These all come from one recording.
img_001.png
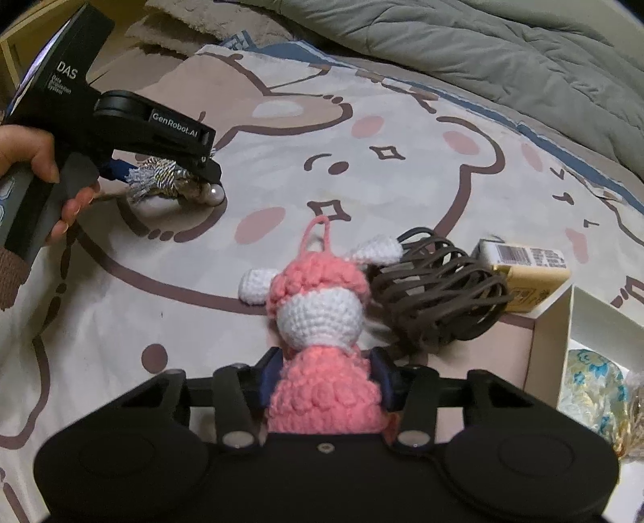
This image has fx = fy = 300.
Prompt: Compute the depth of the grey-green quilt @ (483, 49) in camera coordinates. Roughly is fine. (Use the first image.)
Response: 37 centimeters

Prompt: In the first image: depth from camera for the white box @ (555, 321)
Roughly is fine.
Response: 15 centimeters

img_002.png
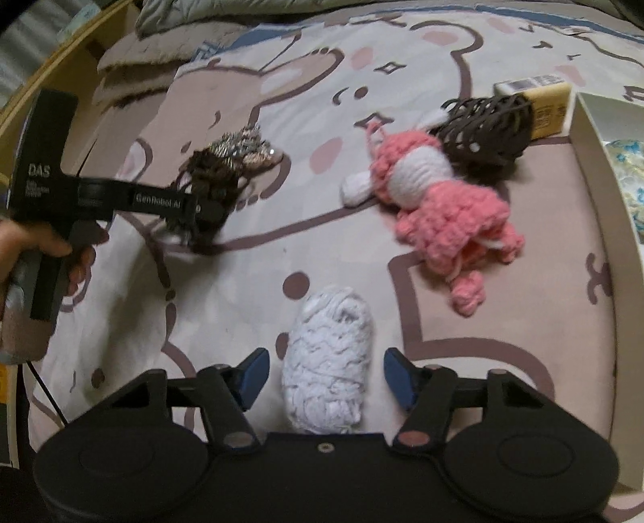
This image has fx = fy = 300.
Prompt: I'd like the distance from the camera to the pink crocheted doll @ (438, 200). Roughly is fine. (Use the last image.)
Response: 15 centimeters

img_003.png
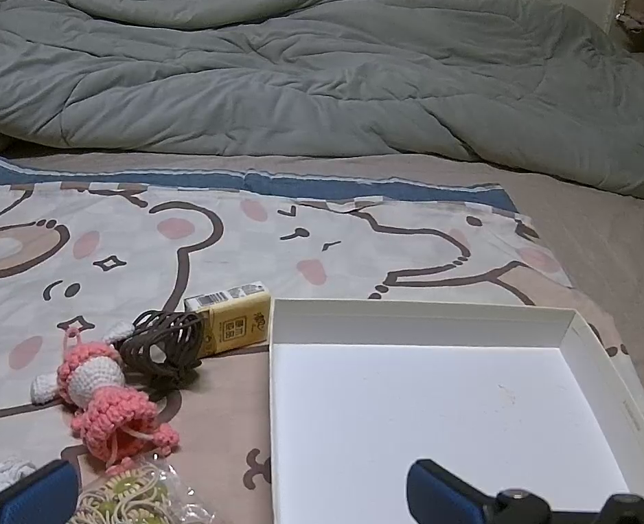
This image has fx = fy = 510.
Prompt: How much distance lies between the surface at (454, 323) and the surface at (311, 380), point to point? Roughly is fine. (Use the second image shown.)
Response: 9 centimeters

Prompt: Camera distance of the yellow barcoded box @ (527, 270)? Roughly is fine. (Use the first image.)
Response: 15 centimeters

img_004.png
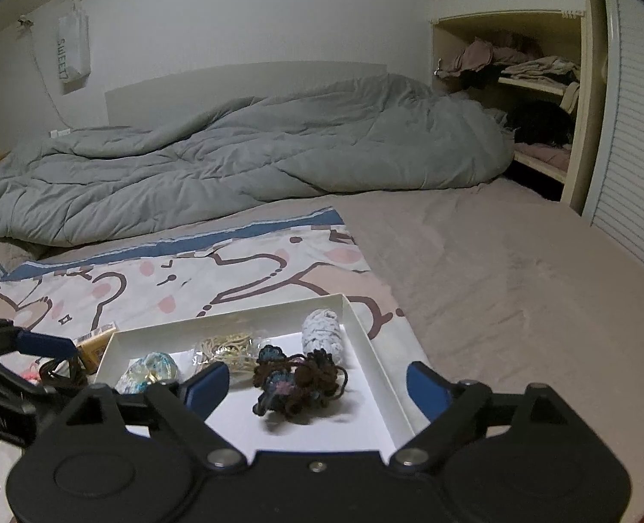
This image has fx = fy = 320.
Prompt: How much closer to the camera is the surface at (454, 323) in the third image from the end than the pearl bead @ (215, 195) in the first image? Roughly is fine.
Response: 7 centimeters

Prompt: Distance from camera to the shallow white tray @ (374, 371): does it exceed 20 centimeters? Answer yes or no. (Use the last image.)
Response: yes

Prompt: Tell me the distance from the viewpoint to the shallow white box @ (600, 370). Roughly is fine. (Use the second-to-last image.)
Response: 43 centimeters

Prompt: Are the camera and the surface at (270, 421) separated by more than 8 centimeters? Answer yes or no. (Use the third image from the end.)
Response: yes

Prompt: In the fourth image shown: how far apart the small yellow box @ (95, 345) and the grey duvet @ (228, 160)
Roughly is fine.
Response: 59 centimeters

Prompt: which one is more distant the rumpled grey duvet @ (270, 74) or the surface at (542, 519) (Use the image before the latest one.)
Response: the rumpled grey duvet @ (270, 74)

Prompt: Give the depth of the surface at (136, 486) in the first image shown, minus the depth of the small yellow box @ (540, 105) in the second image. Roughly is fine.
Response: -12 centimeters

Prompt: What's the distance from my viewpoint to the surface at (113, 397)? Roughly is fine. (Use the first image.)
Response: 15 centimeters

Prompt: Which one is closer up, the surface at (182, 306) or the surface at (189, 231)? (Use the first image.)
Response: the surface at (182, 306)

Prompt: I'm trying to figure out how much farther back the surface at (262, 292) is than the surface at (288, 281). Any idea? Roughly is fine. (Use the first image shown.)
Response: 4 centimeters

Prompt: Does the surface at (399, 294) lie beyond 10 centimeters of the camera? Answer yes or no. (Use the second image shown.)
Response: yes

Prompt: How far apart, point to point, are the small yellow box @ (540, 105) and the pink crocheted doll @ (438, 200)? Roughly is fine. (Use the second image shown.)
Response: 14 centimeters

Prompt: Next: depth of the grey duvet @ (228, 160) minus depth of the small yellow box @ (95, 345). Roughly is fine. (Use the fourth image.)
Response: 45 centimeters

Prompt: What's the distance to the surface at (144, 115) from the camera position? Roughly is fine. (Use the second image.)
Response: 51 centimeters

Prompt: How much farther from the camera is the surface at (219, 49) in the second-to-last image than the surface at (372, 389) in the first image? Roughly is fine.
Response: 84 centimeters

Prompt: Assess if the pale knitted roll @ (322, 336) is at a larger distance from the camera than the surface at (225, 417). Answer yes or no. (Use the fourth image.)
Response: yes

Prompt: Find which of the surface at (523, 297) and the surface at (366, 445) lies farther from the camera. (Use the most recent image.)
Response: the surface at (523, 297)

